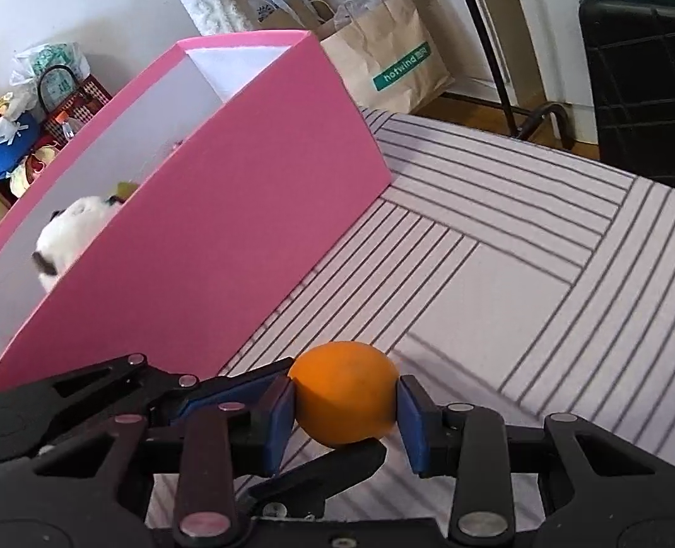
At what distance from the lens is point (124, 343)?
8.52 inches

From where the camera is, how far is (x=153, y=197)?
199 millimetres

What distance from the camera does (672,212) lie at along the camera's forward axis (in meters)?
0.189

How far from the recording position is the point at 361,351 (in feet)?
0.489

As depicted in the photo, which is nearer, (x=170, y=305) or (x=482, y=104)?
(x=170, y=305)

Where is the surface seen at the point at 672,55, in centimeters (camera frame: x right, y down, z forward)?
(50.2, -33.5, 52.0)

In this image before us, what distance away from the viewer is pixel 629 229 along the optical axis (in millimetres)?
197

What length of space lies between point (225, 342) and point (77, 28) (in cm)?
144.4

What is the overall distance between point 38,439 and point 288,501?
9.4 centimetres

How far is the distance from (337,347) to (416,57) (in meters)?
1.123

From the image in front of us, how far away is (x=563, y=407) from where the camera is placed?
0.551 ft

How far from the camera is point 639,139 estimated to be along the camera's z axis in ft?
2.240

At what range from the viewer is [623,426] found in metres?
0.151

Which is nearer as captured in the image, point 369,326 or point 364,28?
point 369,326

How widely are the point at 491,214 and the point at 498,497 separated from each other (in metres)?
0.200

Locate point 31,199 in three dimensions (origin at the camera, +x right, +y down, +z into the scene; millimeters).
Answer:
(-253, -63, 327)

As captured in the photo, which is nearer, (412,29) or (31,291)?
(31,291)

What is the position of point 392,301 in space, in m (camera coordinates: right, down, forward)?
(0.028, 0.014, 0.239)

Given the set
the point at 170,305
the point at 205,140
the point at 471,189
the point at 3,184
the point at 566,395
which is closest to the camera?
the point at 566,395

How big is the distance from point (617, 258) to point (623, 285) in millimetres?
15

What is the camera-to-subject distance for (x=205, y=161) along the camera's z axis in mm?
209

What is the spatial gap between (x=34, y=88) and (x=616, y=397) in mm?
1453

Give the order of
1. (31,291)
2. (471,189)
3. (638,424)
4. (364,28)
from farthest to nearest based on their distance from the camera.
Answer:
(364,28), (31,291), (471,189), (638,424)
